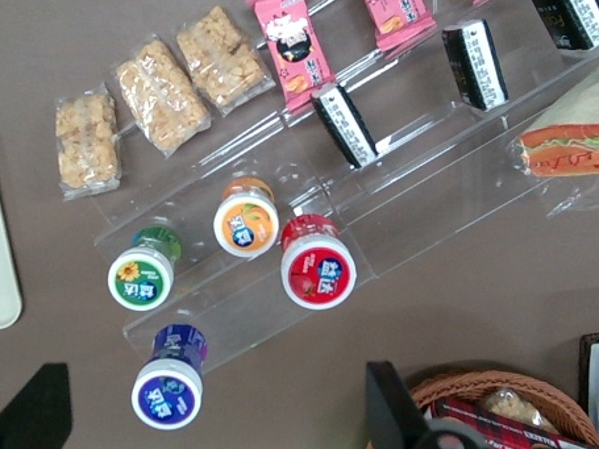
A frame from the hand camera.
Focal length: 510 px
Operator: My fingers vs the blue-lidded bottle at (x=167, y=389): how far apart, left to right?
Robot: Maybe 60mm to the left.
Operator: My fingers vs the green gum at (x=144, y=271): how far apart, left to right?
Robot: Maybe 88mm to the left.
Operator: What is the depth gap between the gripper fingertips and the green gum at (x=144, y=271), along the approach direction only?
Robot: It's 283mm.
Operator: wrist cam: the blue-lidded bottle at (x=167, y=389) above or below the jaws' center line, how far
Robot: That's 131mm down, gripper frame.
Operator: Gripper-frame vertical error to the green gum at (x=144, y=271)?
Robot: It's 52mm down.
